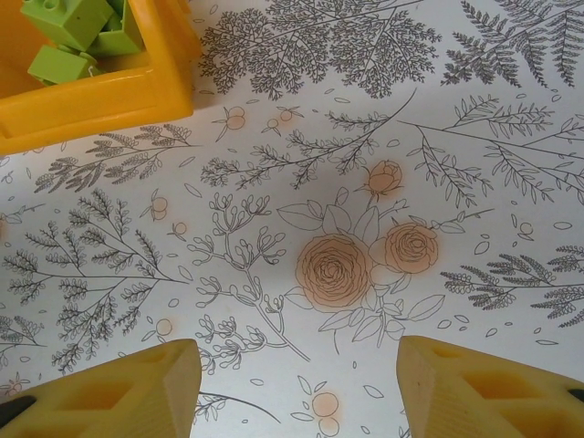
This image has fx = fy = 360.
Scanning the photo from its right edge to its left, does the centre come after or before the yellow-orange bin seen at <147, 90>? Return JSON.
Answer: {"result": "before"}
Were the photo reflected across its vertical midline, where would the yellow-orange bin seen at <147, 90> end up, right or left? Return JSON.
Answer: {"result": "right"}
